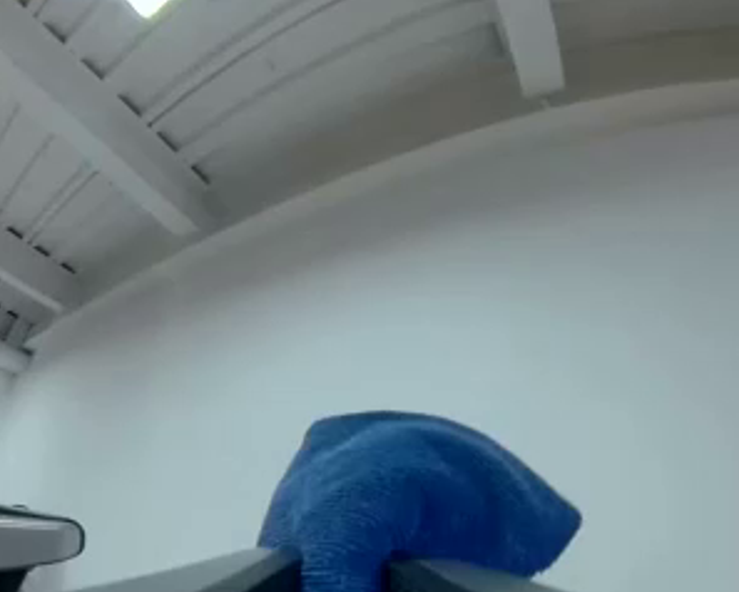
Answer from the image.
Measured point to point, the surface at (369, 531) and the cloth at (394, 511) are 0.4 in apart.
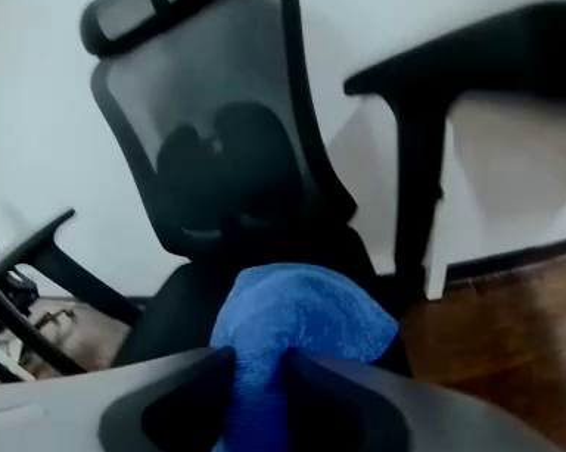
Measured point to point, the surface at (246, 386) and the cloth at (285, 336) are 1.2 in apart.
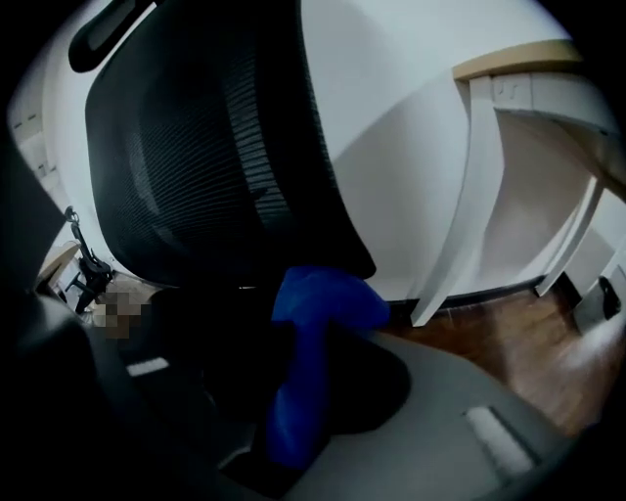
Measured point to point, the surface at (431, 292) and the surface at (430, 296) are 0.6 in apart.
